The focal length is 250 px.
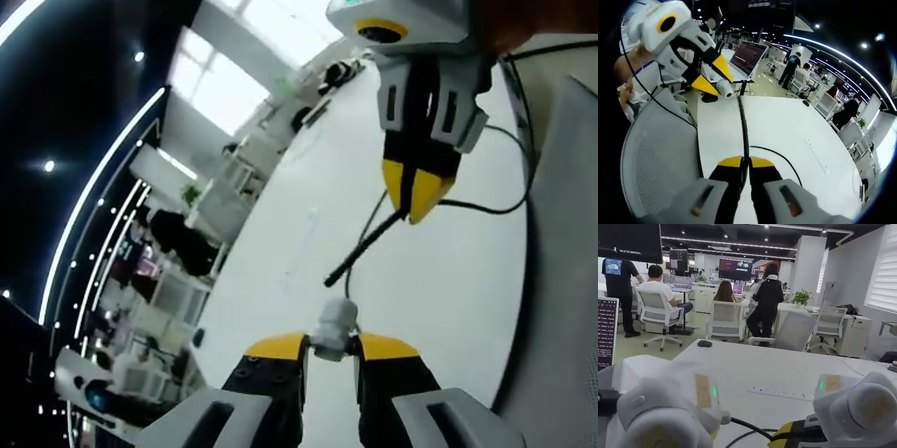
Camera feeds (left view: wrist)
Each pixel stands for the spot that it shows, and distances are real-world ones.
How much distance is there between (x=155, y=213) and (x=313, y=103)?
6.374 ft

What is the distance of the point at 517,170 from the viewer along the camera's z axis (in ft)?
1.010

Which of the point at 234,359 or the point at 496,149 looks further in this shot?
the point at 234,359

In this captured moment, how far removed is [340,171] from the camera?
788mm

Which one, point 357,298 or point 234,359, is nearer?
point 357,298

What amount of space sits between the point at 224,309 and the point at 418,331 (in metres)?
0.785

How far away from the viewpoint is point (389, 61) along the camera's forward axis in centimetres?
13.8

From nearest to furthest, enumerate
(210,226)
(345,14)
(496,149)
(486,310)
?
(345,14), (486,310), (496,149), (210,226)

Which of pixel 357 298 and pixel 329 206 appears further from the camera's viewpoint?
pixel 329 206

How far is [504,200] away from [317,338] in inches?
15.92

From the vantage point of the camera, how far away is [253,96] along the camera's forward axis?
306.0 cm

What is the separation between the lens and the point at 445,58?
0.103 m

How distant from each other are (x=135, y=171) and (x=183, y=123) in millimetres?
1448

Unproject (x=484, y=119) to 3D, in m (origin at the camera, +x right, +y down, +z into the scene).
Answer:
(0.107, -0.063, 0.106)

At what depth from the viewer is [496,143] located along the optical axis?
1.211ft

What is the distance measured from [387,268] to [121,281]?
127.45 inches

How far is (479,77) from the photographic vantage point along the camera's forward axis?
0.298 feet

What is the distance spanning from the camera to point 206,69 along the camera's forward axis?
9.256ft

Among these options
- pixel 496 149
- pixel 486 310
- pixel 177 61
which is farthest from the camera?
pixel 177 61

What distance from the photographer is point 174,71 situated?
2.975m

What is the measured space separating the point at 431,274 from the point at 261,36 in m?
2.840

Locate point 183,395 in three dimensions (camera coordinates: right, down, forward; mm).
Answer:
(-1528, 2118, 2295)

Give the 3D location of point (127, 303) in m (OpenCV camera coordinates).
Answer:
(-4.532, 2.033, 5.098)
